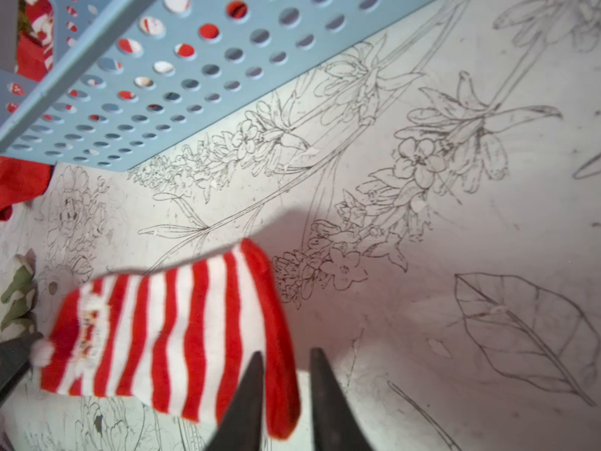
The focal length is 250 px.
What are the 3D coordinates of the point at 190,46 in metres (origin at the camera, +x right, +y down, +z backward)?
(-0.049, -0.073, -0.108)

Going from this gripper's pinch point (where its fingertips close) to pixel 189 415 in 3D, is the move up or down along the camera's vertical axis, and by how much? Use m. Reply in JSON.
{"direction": "down", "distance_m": 0.061}

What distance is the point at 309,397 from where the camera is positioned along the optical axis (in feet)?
0.430

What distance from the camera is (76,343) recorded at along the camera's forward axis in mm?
203

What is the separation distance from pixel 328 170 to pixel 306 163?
14mm

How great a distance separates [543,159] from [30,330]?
18.44 inches

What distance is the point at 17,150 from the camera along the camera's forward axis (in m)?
0.152

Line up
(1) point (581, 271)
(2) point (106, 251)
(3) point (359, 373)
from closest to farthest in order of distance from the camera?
(1) point (581, 271)
(3) point (359, 373)
(2) point (106, 251)

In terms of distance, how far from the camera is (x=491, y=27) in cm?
10.6

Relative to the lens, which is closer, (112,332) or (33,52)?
(112,332)

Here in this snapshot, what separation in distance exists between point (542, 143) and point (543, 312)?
56 mm

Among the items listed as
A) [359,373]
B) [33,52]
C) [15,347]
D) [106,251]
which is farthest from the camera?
[33,52]

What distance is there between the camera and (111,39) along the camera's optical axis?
93 millimetres

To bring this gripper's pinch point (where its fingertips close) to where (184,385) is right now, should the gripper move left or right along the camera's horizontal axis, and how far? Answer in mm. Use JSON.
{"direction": "left", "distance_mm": 69}

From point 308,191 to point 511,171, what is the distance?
0.085 metres

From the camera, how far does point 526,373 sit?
0.314 ft

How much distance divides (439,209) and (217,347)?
137 millimetres

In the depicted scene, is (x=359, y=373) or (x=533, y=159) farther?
(x=359, y=373)

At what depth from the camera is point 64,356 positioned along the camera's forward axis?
0.204 m

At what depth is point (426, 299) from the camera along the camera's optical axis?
0.111m

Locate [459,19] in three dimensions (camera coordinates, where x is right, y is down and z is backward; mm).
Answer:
(68, -82, -111)

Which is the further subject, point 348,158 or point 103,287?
point 103,287

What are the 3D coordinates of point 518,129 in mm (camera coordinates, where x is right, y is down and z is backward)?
(83, -34, -100)

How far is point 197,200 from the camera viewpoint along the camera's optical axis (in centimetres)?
17.7

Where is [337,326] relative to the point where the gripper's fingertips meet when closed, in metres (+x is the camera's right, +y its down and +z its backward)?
(0.022, -0.003, -0.031)

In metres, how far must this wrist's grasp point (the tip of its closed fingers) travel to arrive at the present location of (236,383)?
0.065
